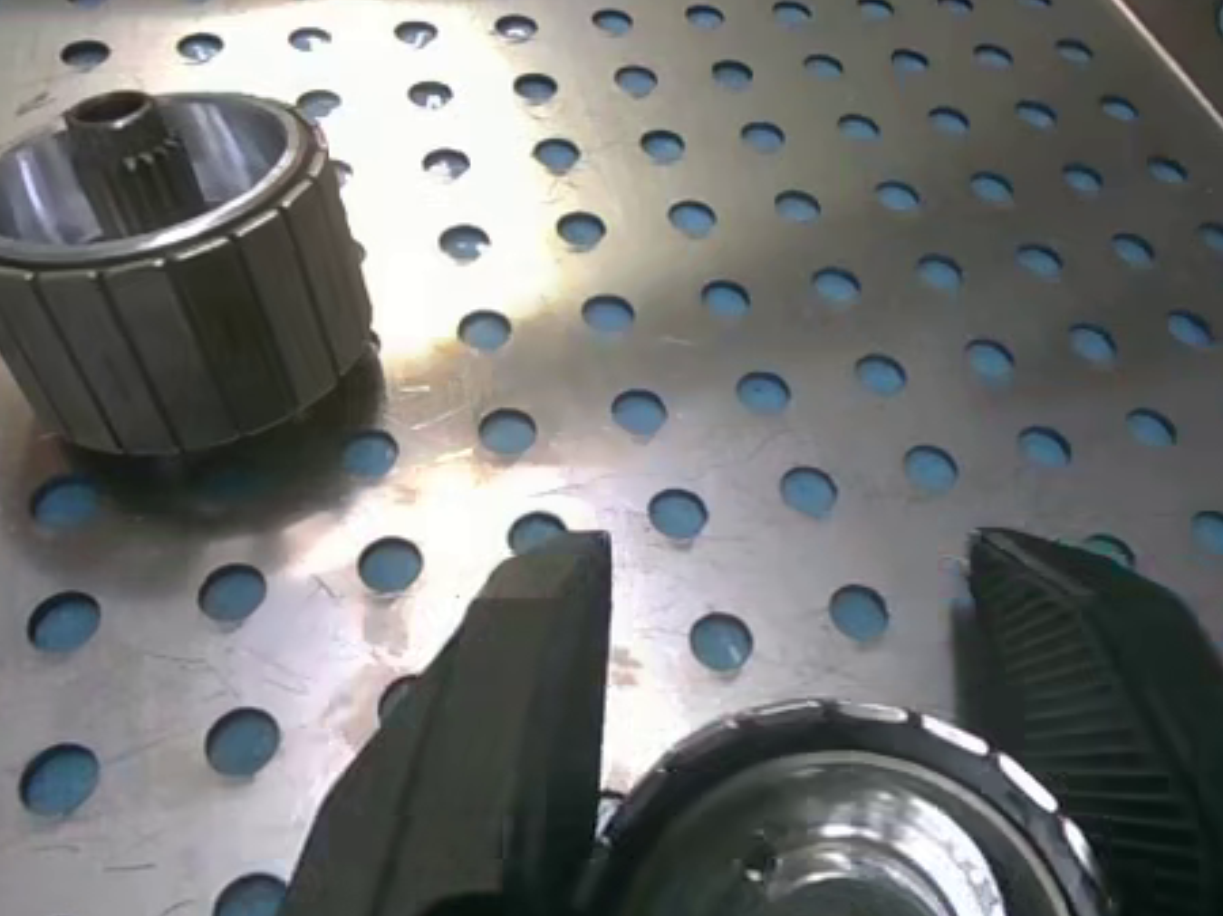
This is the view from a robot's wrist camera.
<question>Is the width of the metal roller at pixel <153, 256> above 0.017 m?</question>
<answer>Yes</answer>
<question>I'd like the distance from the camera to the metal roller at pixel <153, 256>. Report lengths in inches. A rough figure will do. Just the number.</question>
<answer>4</answer>
